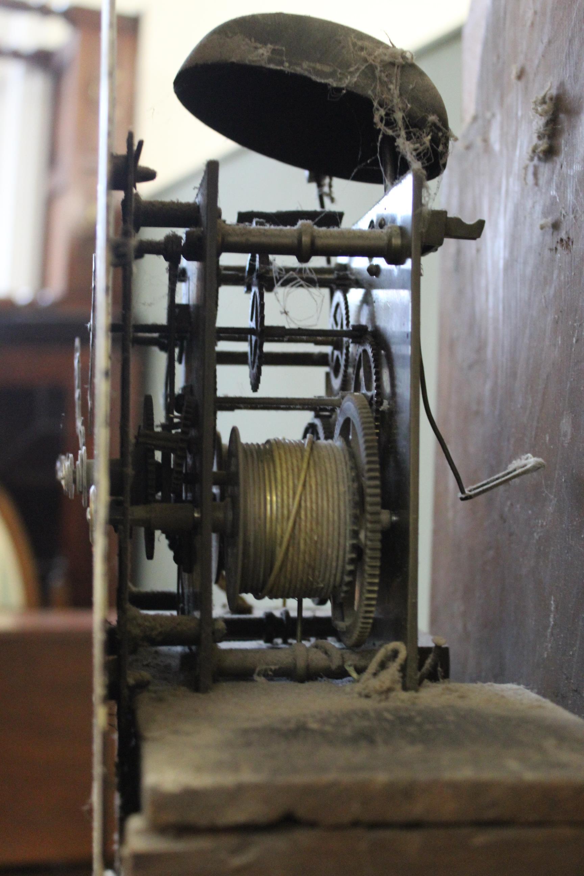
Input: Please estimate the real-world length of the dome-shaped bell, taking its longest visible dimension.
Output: 8.9 centimetres.
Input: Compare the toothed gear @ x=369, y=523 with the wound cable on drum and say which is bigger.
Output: The toothed gear.
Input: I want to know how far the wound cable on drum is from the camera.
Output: 41.0 centimetres.
